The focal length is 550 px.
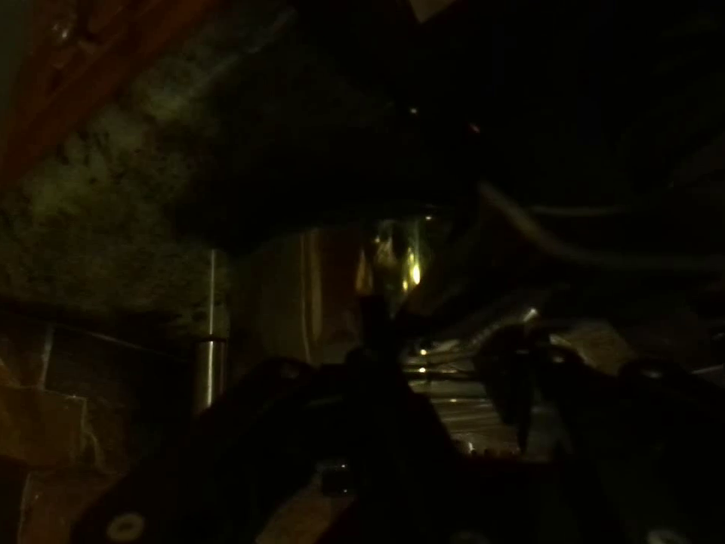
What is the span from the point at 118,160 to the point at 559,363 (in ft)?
0.676

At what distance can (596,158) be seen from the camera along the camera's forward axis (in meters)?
0.257

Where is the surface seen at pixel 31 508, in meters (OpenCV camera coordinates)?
(-0.203, 0.145, 0.327)

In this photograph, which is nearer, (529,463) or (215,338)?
(529,463)

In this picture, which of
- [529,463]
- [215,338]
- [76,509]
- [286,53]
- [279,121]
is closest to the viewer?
[529,463]

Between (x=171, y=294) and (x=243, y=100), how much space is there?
17.5cm

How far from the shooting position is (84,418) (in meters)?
0.377

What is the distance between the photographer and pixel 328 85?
0.706 feet

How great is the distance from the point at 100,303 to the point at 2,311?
2.60 inches

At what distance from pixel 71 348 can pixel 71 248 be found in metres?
0.119

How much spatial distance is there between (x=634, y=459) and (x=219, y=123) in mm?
195

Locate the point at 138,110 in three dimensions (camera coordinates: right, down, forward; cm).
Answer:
(-9.4, -6.8, 22.7)

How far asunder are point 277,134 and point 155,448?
286 mm

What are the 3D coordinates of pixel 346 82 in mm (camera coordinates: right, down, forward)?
(-7, -73, 214)

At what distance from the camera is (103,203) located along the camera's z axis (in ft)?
0.879

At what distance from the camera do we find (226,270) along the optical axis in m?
0.329

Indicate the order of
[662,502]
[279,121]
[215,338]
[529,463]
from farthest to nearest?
1. [215,338]
2. [279,121]
3. [529,463]
4. [662,502]

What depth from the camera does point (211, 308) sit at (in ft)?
1.225

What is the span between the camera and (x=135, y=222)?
0.927 feet

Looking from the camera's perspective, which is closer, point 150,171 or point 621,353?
point 150,171

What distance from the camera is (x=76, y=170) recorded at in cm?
25.2

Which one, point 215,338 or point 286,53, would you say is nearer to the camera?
point 286,53

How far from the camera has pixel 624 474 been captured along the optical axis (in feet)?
0.280
